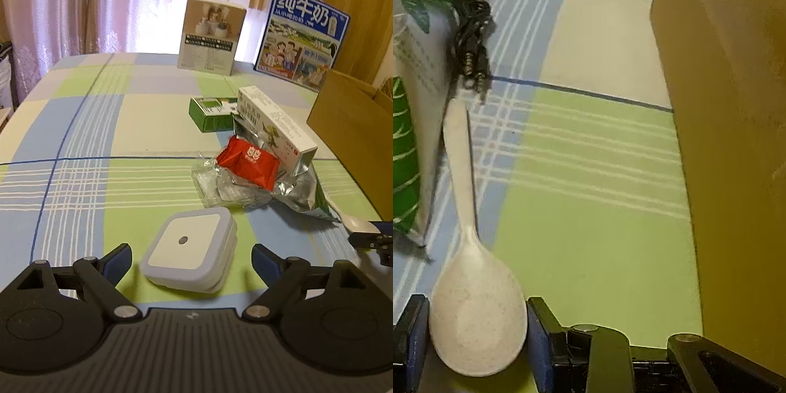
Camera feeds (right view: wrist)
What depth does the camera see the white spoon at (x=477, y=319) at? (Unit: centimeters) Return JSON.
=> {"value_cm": 13.2}
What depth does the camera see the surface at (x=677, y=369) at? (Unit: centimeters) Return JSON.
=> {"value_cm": 8.6}
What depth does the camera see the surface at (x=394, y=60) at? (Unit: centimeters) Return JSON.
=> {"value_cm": 18.0}
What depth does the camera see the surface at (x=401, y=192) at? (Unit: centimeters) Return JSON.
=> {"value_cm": 17.4}
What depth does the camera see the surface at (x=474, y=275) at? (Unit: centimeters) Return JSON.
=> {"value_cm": 13.8}
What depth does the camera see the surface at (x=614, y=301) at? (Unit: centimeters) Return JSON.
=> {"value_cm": 18.2}
